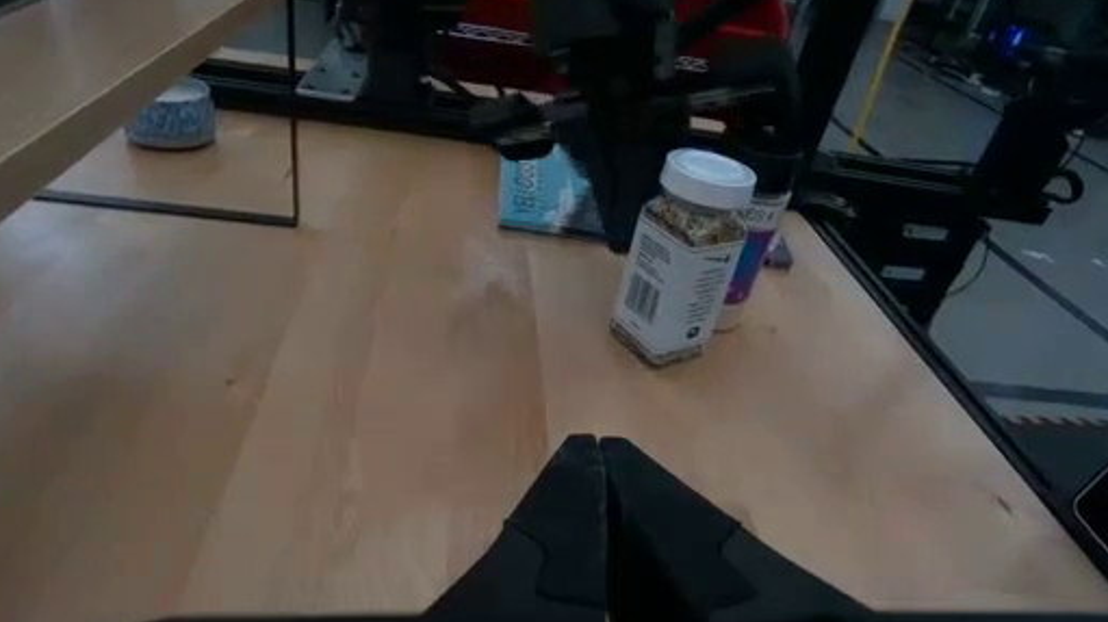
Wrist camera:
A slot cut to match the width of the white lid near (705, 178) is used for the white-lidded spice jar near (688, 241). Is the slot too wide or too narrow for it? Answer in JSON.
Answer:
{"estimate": "too narrow"}
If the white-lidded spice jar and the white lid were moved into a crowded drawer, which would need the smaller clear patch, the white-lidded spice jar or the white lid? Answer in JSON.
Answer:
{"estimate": "the white lid"}
